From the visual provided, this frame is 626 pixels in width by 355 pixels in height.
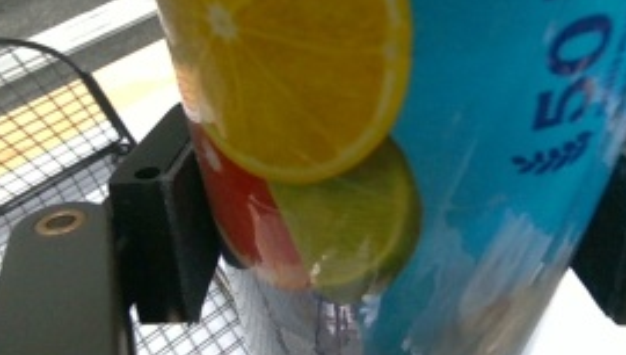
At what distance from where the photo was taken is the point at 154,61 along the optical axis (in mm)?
451

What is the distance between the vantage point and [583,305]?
1.235 ft

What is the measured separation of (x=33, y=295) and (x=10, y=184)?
375mm

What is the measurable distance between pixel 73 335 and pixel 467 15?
5.3cm

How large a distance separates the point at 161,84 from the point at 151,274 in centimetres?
38.5

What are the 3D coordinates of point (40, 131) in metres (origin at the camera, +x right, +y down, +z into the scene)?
(-0.210, -0.037, 0.403)

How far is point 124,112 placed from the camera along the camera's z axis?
42.6cm

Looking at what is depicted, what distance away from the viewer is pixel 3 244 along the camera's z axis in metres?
0.382

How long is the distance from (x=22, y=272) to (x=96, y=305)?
1.3 cm

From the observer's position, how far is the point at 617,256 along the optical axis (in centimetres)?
7.8

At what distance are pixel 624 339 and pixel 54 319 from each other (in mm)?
419

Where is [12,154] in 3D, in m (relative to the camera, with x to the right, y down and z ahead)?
(-0.223, -0.018, 0.392)

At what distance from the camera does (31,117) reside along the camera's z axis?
0.412 m

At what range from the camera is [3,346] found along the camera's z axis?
57 mm

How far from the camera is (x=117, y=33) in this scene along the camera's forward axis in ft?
3.843

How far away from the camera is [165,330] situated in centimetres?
36.0

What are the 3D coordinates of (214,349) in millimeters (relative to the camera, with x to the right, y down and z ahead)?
(-66, 116, 357)
